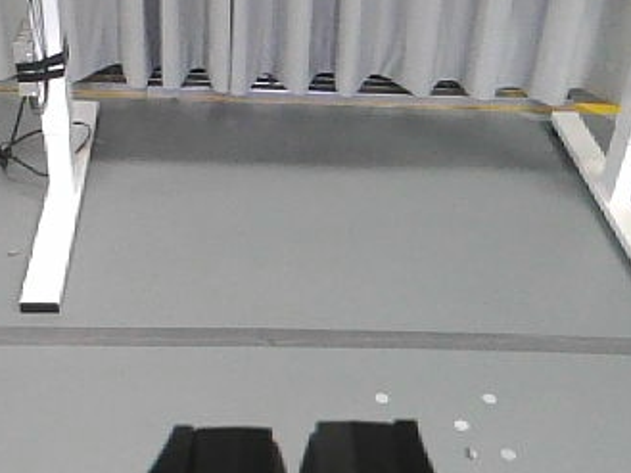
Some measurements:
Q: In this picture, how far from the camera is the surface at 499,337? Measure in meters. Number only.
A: 1.517
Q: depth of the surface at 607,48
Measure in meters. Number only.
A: 2.157
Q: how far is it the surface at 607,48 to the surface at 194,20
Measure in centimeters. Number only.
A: 92.5
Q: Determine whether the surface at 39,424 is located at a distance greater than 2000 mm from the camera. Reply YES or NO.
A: NO
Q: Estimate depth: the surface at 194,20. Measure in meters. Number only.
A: 2.011
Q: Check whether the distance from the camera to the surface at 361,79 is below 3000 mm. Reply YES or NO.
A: YES
